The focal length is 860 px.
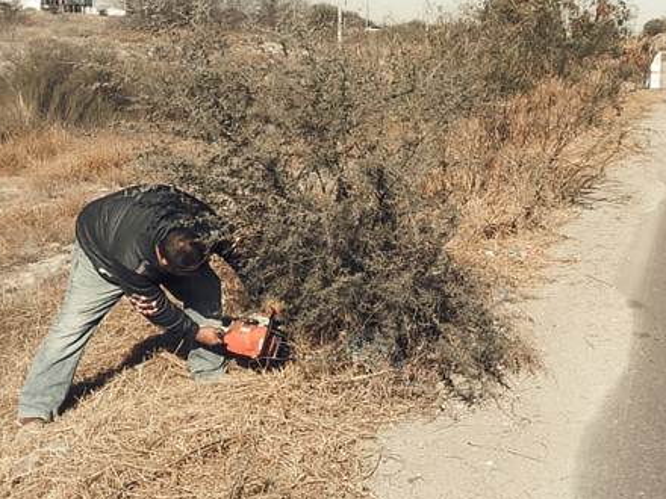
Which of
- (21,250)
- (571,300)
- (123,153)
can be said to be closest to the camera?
(571,300)

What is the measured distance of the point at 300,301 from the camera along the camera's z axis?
4689 mm

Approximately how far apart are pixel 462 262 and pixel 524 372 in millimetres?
1718

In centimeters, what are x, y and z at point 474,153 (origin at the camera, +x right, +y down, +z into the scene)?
(146, -99, 875)

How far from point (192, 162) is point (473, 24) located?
7.48 metres

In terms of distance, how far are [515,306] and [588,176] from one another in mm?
4757

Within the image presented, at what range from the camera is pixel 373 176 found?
4.66m

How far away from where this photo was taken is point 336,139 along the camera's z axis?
4.69 metres

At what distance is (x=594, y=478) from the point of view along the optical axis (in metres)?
3.76

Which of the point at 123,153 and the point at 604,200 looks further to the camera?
the point at 123,153

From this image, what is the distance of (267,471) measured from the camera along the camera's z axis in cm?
372

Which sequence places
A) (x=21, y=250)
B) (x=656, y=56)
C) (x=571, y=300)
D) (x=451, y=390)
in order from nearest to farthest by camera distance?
(x=451, y=390) < (x=571, y=300) < (x=21, y=250) < (x=656, y=56)

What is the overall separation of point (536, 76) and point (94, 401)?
30.8ft

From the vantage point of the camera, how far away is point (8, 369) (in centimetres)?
511

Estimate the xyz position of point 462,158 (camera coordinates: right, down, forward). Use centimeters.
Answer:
(123, -87, 806)

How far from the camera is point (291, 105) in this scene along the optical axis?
184 inches

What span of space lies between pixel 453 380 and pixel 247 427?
125 centimetres

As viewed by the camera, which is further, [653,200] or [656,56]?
[656,56]

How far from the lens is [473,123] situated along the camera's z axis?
32.1 feet

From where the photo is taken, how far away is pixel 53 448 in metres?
4.03

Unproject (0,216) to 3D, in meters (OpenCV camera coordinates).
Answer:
(-3.59, -0.36, 9.55)

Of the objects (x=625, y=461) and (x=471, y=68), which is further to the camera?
(x=471, y=68)

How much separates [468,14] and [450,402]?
8274 mm
